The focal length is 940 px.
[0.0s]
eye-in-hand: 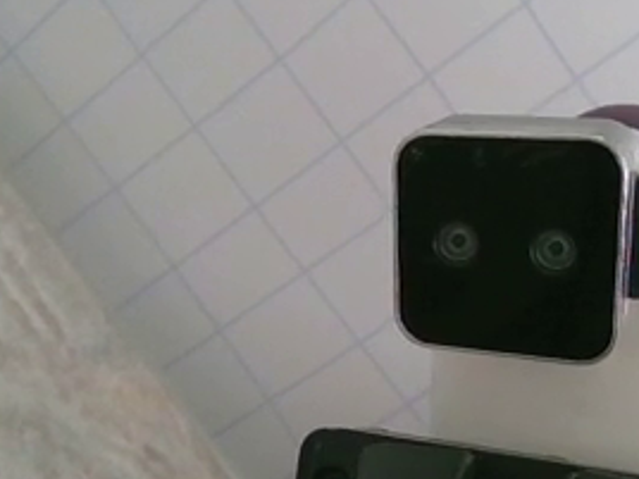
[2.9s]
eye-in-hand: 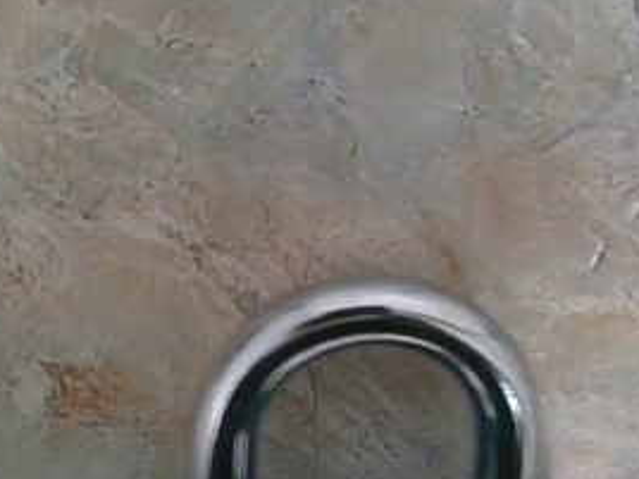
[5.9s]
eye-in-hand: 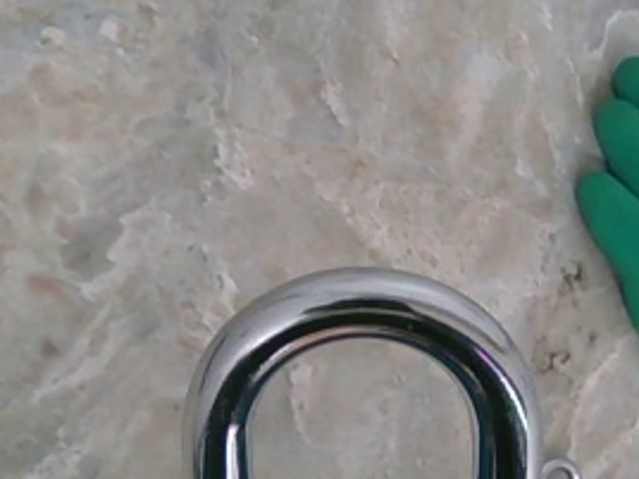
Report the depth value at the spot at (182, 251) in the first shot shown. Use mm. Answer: 764 mm
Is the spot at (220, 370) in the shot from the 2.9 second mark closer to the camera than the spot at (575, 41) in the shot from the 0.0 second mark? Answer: yes
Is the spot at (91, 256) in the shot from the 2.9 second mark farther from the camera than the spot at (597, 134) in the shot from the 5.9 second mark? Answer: no
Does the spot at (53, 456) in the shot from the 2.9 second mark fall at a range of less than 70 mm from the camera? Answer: no
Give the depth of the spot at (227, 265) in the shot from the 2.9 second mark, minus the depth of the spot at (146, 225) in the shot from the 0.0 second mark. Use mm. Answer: -682 mm
